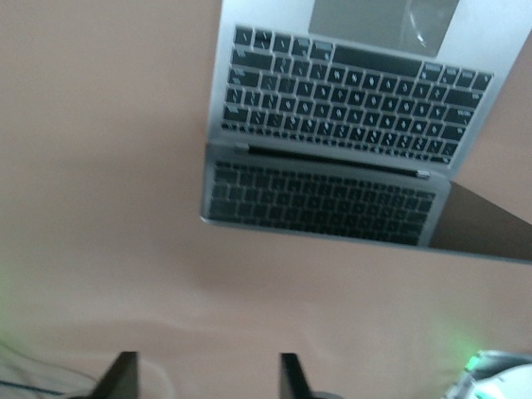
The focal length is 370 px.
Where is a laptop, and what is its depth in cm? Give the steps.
Pixel: (349, 104)
Endpoints: (210, 99), (482, 124)
Apparent span = sqrt((482 - 210)**2 + (124 - 99)**2) = 273 px
Physical span ~ 30.5 cm
Distance from the camera = focal length * physical span / apparent span = 370 * 30.5 / 273 = 41.3 cm
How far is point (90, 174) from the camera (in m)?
0.423
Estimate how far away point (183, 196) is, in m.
0.442
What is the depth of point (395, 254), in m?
0.502
